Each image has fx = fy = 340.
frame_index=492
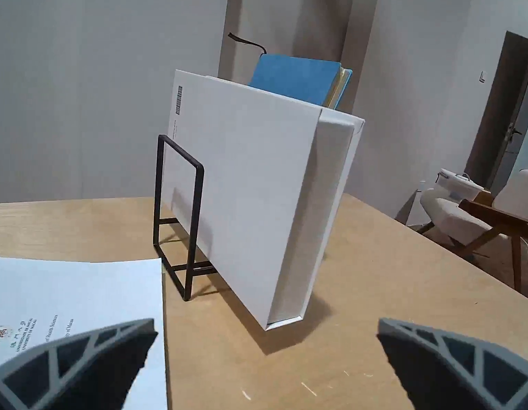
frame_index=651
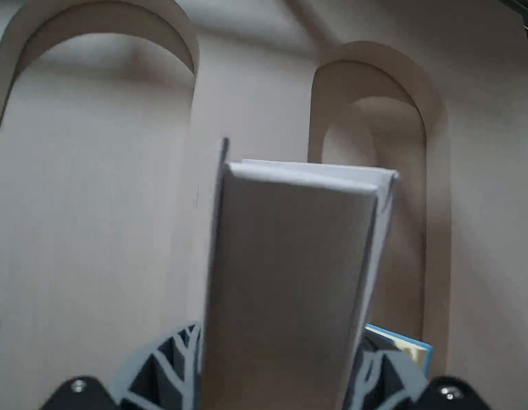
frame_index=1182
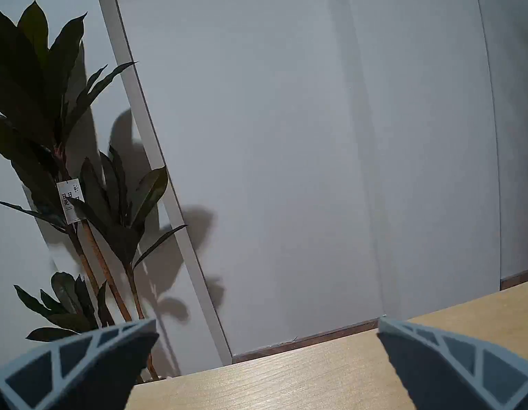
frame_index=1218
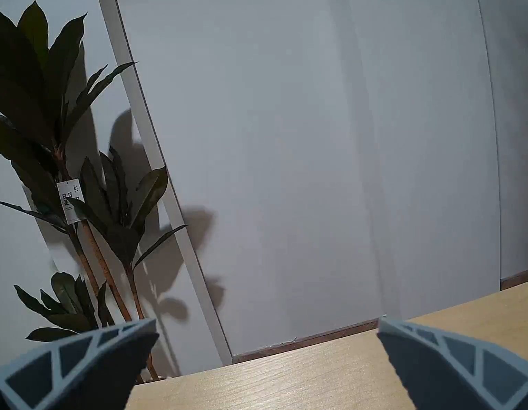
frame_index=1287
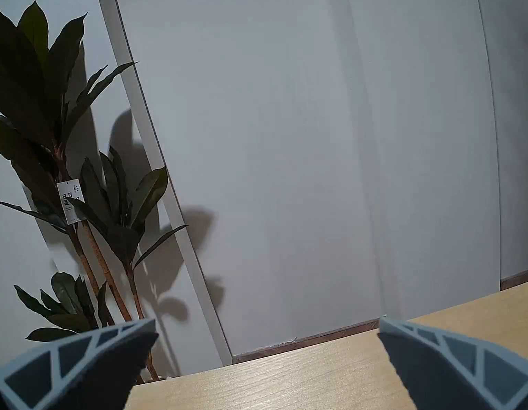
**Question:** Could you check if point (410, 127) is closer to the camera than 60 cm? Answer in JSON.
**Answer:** {"result": false}

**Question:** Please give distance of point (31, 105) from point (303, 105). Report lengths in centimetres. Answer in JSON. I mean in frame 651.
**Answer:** {"result_cm": 115.9}

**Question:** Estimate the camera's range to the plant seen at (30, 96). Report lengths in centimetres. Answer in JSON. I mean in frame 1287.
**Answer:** {"result_cm": 83.2}

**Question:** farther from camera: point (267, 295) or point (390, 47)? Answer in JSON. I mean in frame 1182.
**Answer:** {"result": "point (267, 295)"}

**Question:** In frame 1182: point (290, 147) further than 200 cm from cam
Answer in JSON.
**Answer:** {"result": false}

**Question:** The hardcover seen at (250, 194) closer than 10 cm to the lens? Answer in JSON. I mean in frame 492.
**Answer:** {"result": false}

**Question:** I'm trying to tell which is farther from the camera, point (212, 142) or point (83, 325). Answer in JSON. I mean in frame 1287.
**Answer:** {"result": "point (212, 142)"}

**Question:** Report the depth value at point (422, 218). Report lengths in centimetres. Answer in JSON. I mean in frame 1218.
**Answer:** {"result_cm": 127.6}

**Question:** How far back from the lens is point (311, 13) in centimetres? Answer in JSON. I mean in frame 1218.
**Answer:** {"result_cm": 125.7}

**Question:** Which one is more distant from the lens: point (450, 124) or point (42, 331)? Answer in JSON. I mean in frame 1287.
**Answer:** {"result": "point (450, 124)"}

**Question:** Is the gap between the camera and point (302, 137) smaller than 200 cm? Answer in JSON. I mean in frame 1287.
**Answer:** {"result": true}

